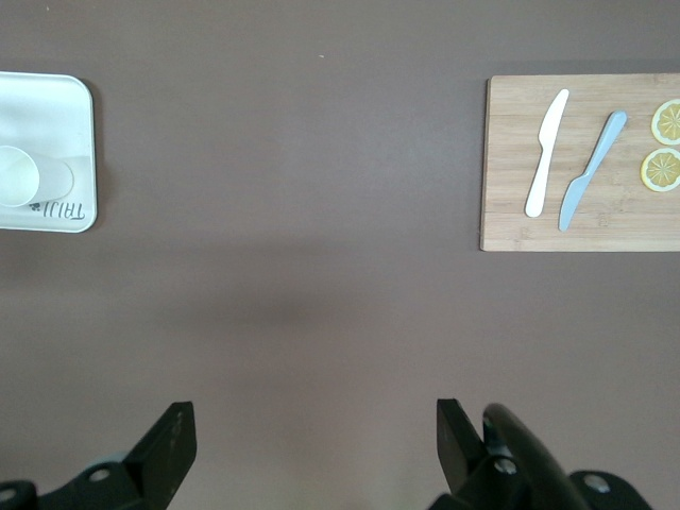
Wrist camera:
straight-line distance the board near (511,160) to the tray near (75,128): 0.62 metres
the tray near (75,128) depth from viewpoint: 0.58 metres
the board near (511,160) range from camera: 0.57 metres
